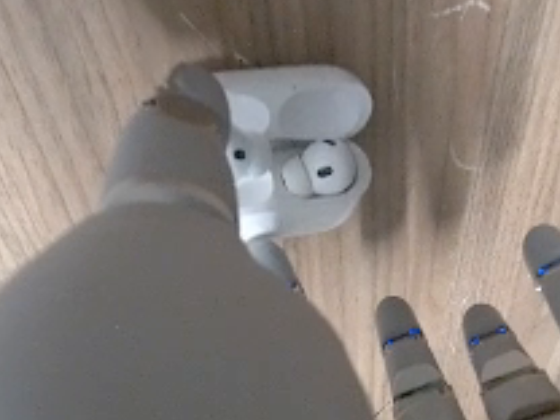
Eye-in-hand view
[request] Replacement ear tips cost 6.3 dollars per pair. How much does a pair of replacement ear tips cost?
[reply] A pair of replacement ear tips costs 6.3 dollars.
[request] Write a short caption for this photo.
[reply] Robot hand reaching over an open earbud case
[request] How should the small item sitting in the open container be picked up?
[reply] Gently, with a light fingertip pinch
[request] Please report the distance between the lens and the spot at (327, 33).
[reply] ~7.2 in.
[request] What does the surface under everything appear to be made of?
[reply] Wood or wood-look laminate
